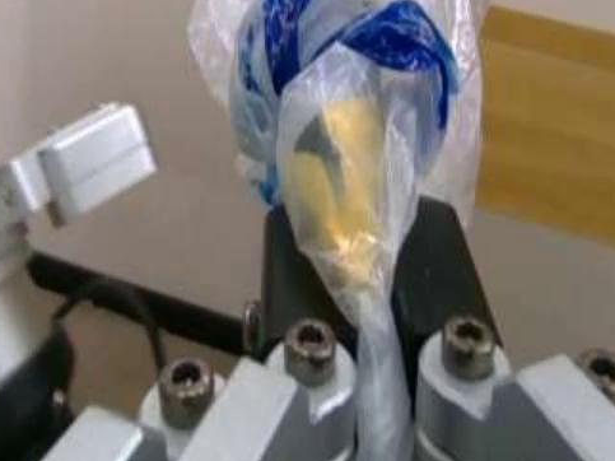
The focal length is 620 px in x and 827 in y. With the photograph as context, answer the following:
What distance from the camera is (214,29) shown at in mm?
140

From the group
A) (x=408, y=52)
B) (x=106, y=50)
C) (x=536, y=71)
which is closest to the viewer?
(x=408, y=52)

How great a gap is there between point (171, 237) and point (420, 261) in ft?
3.440

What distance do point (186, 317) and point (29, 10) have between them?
503mm

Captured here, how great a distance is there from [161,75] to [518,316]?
68.6cm

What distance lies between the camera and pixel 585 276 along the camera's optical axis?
40.21 inches

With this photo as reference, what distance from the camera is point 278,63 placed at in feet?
0.409

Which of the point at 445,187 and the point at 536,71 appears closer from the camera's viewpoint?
the point at 445,187

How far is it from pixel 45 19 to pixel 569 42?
3.179 feet

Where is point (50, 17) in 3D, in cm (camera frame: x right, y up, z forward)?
(-46.0, 28.7, 108.0)

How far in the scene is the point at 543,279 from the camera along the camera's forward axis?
3.393ft

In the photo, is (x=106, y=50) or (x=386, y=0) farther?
(x=106, y=50)

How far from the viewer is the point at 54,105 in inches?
43.90

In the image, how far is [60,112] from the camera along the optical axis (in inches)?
43.70

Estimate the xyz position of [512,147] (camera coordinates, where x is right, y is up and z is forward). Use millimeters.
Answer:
(128, 40, 388)

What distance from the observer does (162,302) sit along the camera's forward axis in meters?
1.139

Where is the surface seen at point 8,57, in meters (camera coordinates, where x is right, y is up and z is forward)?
(-0.551, 0.239, 1.112)

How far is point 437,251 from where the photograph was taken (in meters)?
0.117

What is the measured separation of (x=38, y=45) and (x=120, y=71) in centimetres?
16.0

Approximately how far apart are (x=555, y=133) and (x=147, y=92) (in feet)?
2.718

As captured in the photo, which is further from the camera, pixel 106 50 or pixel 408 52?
pixel 106 50

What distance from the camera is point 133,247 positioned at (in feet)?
3.763

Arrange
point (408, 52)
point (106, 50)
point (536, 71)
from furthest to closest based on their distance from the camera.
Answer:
point (106, 50)
point (536, 71)
point (408, 52)
